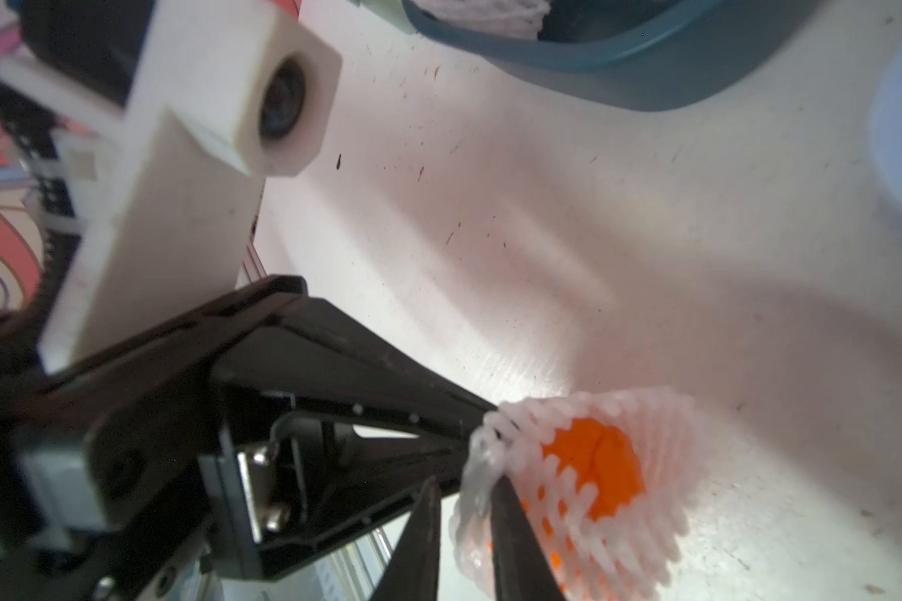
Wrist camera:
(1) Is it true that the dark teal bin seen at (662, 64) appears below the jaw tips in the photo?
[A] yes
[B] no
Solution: [B]
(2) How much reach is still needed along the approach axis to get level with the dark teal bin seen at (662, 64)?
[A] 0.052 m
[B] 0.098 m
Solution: [A]
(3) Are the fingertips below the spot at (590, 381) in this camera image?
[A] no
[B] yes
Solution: [B]
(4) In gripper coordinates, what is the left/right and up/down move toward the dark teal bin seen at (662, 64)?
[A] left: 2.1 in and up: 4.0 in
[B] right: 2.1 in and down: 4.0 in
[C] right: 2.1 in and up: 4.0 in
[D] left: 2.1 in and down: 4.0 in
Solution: [C]
